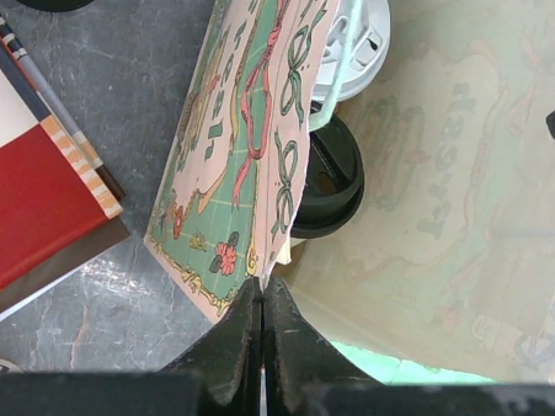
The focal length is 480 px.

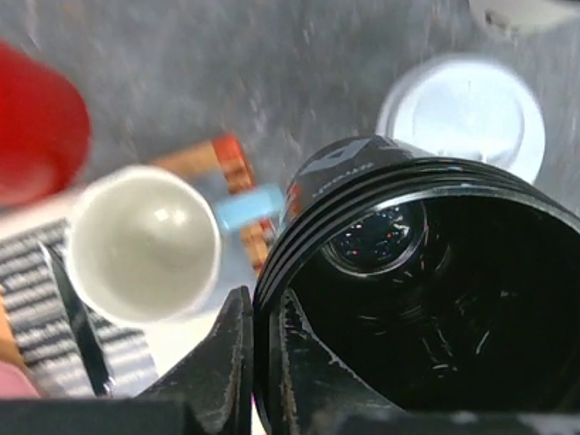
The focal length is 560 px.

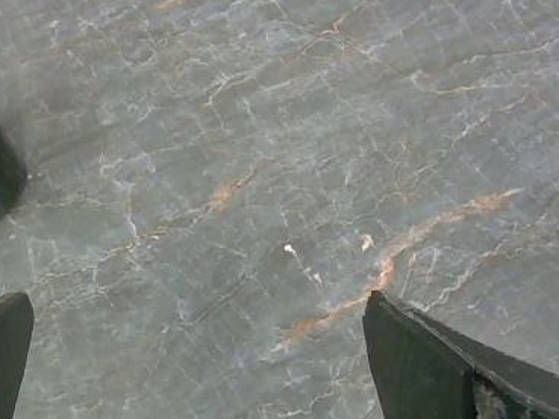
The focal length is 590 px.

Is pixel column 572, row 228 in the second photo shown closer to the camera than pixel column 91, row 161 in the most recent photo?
Yes

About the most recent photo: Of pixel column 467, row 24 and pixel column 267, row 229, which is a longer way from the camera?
Pixel column 467, row 24

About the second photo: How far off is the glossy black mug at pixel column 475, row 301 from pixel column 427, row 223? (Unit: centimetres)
3 cm

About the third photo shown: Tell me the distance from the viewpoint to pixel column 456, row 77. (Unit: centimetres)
42 cm

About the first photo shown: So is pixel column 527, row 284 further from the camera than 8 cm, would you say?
Yes

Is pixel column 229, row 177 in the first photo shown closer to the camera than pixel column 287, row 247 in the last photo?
Yes

